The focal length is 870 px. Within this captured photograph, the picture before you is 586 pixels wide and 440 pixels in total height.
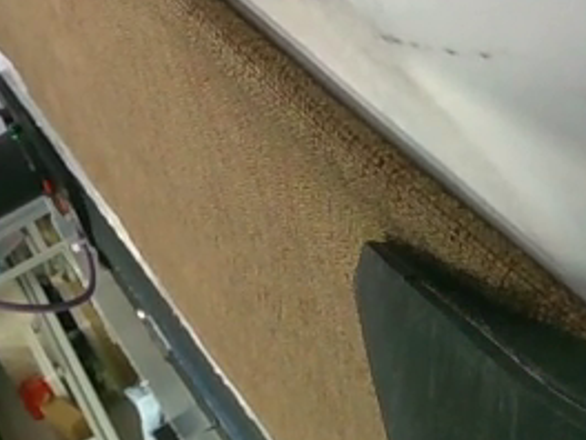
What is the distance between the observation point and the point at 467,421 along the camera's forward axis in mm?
110

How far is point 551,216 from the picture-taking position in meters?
0.106

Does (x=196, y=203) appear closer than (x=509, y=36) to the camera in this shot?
No

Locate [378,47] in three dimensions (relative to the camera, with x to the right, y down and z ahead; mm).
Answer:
(11, -23, 118)

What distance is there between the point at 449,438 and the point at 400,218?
0.035 meters

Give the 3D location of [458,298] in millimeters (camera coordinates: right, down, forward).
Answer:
(21, 10, 121)

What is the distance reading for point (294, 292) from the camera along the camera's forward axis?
213mm

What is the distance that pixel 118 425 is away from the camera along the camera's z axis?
8.624 feet

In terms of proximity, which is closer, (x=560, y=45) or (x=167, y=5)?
(x=560, y=45)

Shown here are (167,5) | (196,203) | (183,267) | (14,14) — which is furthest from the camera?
(14,14)

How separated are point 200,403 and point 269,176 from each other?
16.38 inches

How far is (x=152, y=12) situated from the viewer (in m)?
0.189

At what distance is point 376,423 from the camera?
0.689ft

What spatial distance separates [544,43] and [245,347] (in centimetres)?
22.7

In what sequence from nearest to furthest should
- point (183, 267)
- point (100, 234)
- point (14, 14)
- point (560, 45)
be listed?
point (560, 45) → point (183, 267) → point (14, 14) → point (100, 234)

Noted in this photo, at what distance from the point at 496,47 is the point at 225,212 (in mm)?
142

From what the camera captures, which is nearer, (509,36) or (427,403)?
(509,36)

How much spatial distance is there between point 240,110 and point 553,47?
9.3 cm

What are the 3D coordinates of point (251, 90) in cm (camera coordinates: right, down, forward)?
(-0.8, -2.4, 16.2)

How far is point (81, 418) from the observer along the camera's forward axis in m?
2.683

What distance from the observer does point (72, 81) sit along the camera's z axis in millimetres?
336

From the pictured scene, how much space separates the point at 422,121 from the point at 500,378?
0.119 ft

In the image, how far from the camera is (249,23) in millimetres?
156
